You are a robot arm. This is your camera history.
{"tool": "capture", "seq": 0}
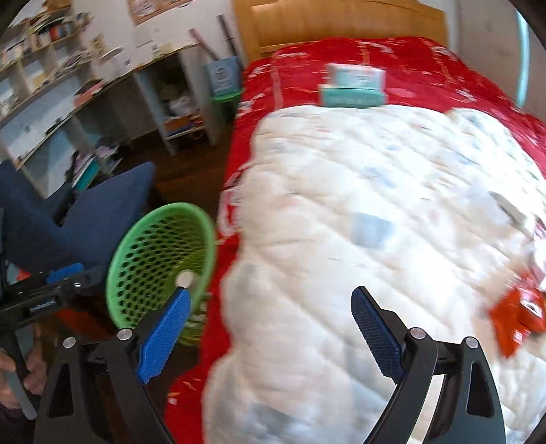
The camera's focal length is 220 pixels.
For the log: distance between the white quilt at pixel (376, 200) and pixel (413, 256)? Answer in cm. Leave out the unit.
7.5

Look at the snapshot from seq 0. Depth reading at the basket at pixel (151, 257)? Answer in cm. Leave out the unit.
46.4

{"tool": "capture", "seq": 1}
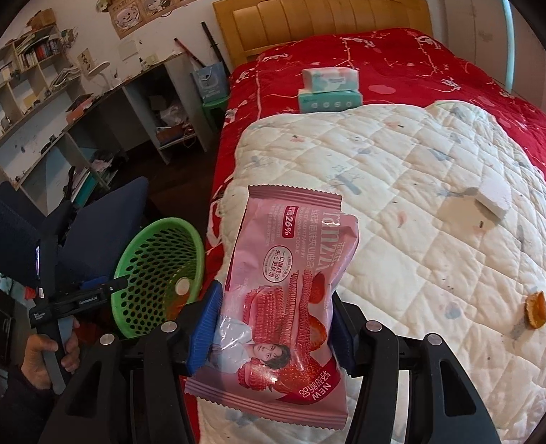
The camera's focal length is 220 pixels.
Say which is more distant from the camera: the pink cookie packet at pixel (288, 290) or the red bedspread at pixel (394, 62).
red bedspread

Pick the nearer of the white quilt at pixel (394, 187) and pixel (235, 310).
pixel (235, 310)

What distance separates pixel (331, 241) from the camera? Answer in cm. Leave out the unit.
10.8

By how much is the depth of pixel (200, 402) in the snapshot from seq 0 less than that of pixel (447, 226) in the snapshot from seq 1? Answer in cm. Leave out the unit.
4.3

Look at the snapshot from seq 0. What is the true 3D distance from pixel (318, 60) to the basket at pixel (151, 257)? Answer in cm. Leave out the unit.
111.5

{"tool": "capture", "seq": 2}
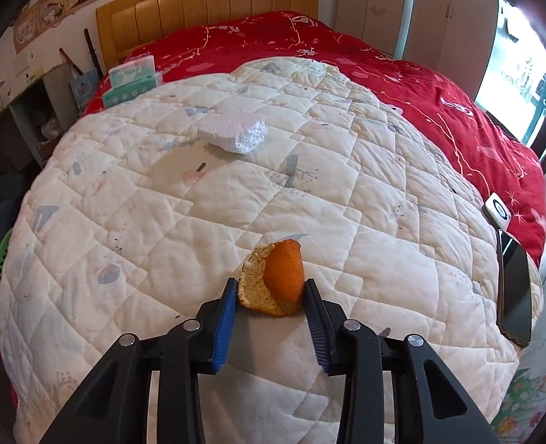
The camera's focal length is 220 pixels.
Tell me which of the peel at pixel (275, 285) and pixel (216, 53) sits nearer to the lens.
peel at pixel (275, 285)

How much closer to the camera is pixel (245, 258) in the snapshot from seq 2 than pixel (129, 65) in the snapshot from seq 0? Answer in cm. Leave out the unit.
105.4

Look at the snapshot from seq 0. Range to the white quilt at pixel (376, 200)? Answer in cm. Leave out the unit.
22.5

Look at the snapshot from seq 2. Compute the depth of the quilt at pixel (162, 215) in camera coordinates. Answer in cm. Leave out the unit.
18.6

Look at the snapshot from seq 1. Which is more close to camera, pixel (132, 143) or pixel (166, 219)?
pixel (166, 219)

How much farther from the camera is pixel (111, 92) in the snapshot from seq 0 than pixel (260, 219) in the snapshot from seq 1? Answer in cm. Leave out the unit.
125.3

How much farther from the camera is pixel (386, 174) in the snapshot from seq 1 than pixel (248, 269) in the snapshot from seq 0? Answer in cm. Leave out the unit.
8.5

